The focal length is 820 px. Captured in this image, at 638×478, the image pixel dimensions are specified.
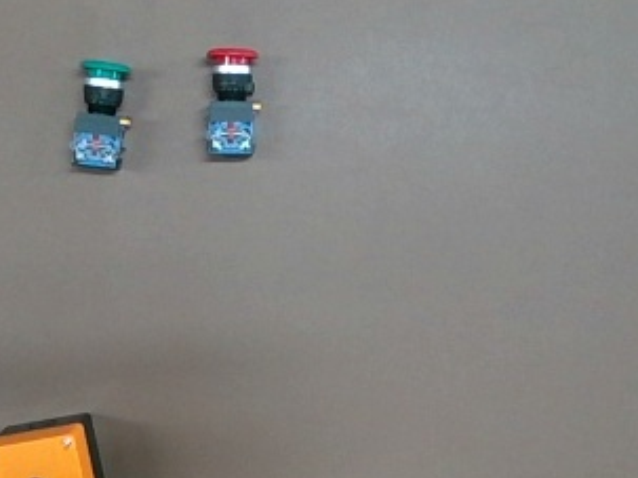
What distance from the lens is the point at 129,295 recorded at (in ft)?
2.071

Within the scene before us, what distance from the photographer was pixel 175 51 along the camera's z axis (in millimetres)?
624

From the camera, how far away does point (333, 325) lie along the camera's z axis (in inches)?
25.35

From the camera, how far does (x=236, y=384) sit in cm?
64.1

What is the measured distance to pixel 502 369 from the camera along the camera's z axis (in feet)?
2.150

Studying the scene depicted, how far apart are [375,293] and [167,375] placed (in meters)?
0.177

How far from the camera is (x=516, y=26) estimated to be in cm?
64.1

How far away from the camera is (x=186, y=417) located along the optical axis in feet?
2.099

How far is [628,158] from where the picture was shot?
0.653m

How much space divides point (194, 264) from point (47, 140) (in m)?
0.149

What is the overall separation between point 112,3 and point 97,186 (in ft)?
0.456

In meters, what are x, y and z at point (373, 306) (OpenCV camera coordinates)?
(0.042, 0.054, 0.645)

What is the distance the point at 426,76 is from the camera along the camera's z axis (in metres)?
0.638

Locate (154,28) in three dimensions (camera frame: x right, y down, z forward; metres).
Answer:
(-0.126, -0.160, 0.622)

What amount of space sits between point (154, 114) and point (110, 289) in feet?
0.459

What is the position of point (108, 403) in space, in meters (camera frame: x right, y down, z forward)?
(-0.169, 0.131, 0.634)

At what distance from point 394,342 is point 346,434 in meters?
0.084

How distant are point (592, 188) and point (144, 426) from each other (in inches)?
15.71
